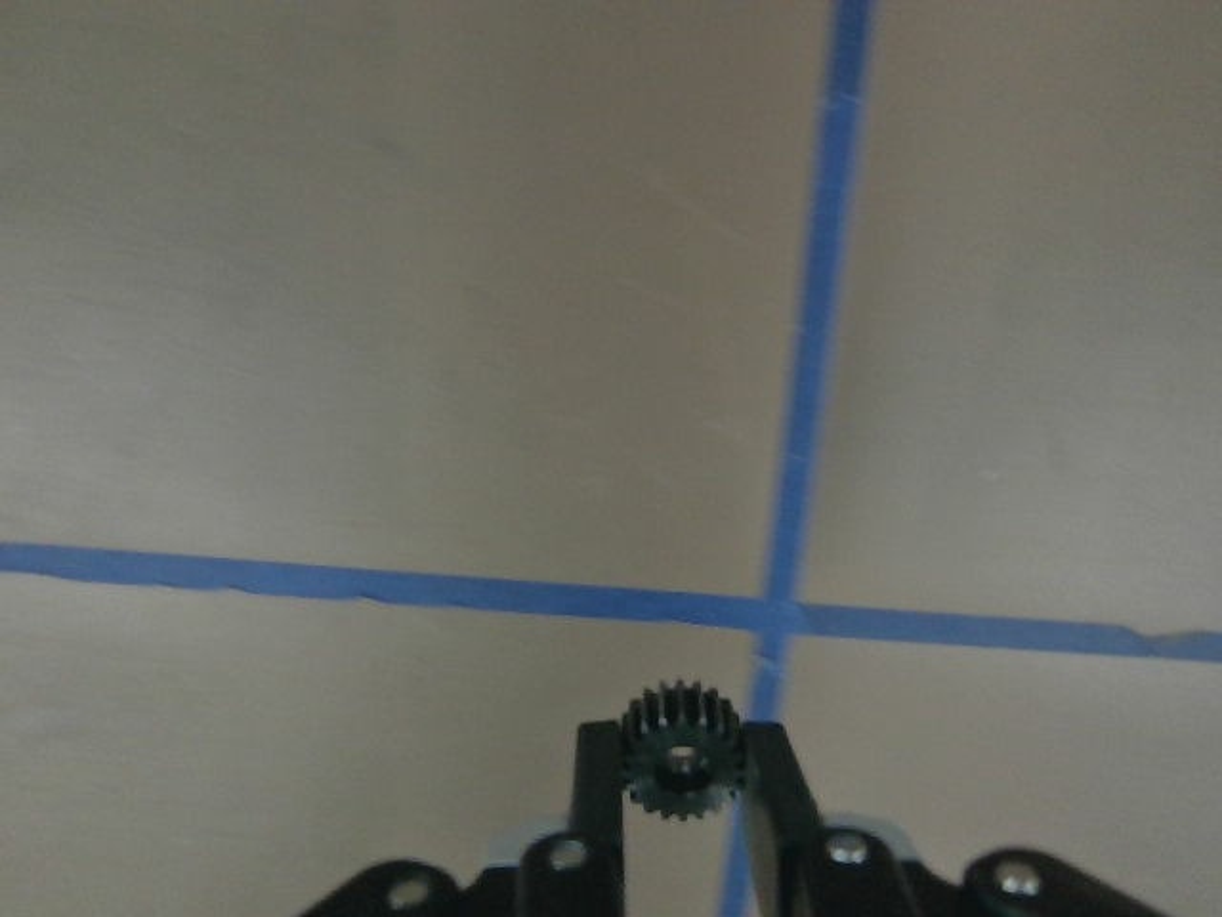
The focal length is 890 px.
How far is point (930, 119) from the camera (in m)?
0.218
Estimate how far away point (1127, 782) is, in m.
0.278
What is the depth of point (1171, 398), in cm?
24.2
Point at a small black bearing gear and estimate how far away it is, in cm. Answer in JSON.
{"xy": [680, 730], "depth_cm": 14.6}
